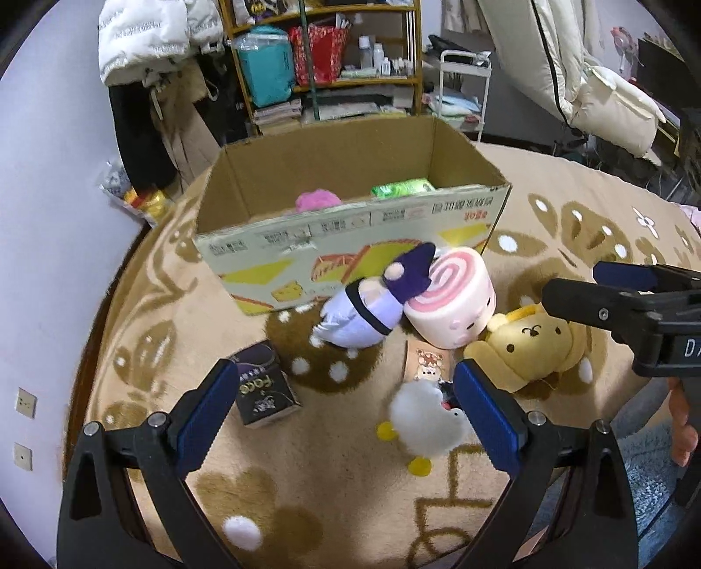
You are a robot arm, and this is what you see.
viewer distance to the small black box at pixel (262, 392) - 19.3 cm
viewer distance to the purple doll at pixel (373, 307) - 18.9 cm
viewer distance to the white bird plush at pixel (423, 423) - 16.1 cm
viewer distance to the spot at pixel (320, 135) - 25.4 cm
viewer distance to the pink roll cake plush at pixel (451, 302) - 18.9 cm
viewer distance to the cardboard box at pixel (351, 245) - 19.8 cm
